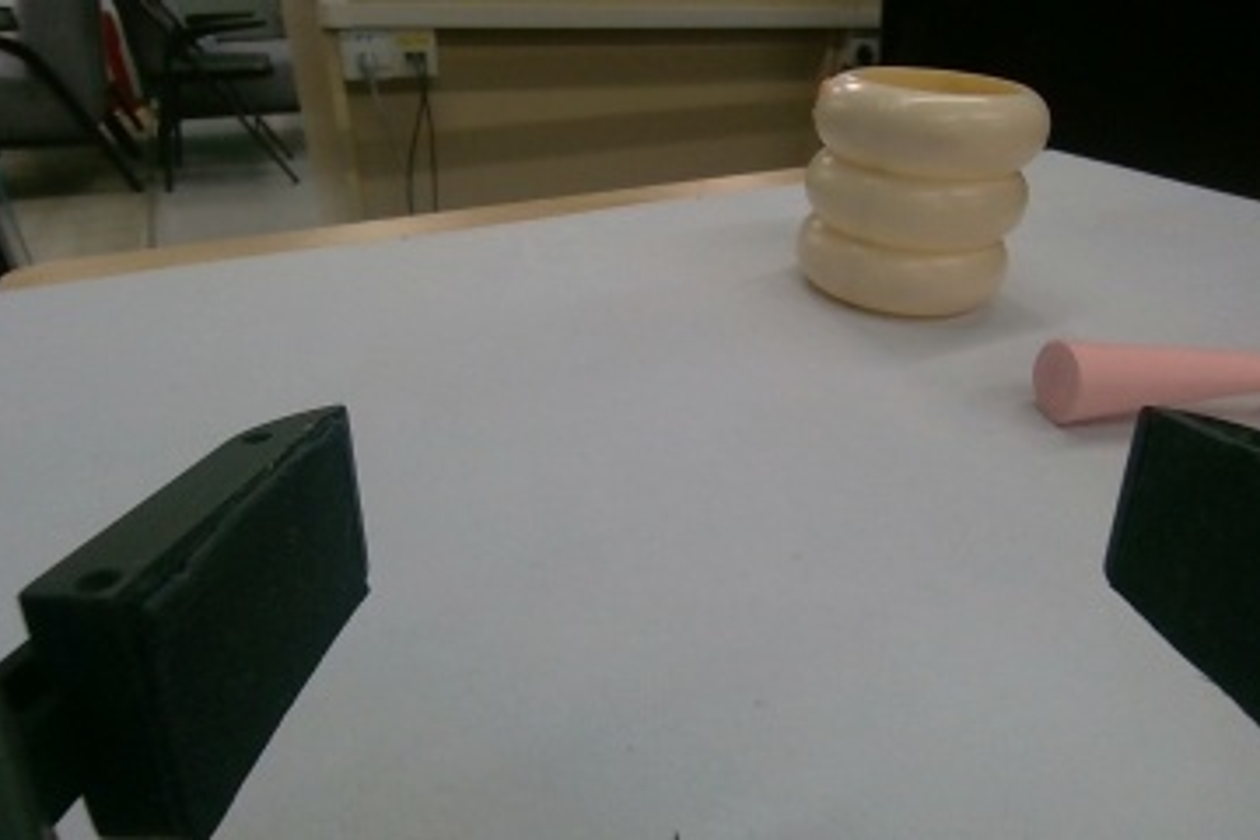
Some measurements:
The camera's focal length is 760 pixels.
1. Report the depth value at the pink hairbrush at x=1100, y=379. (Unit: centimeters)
about 27.0 cm
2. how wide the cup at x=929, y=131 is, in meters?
about 0.099 m
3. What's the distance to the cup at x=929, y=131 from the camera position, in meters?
about 0.315 m
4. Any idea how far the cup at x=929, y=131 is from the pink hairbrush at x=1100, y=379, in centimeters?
about 12.4 cm
